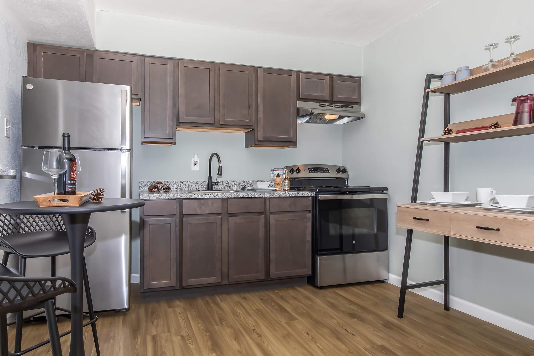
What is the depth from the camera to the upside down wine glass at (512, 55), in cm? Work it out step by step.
Opposite edges: (510, 36), (511, 64)
Real size across the view ≈ 16.3 cm
Size in the image = sqrt((511 - 510)^2 + (64 - 36)^2) = 28 px
Focal length ≈ 340 px
Distance from the camera = focal length * real size / size in the image = 340 * 16.3 / 28 = 197.9 cm
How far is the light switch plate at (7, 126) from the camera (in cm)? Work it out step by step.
Opposite edges: (7, 118), (7, 137)
Real size across the view ≈ 13.0 cm
Size in the image = 137 - 118 = 19 px
Distance from the camera = focal length * real size / size in the image = 340 * 13.0 / 19 = 232.6 cm
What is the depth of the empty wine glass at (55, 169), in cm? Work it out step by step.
Opposite edges: (55, 149), (55, 195)
Real size across the view ≈ 20.4 cm
Size in the image = 195 - 149 = 46 px
Distance from the camera = focal length * real size / size in the image = 340 * 20.4 / 46 = 150.8 cm
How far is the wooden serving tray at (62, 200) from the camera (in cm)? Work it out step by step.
Opposite edges: (34, 200), (89, 198)
Real size across the view ≈ 22.8 cm
Size in the image = sqrt((89 - 34)^2 + (200 - 198)^2) = 55 px
Distance from the camera = focal length * real size / size in the image = 340 * 22.8 / 55 = 140.9 cm
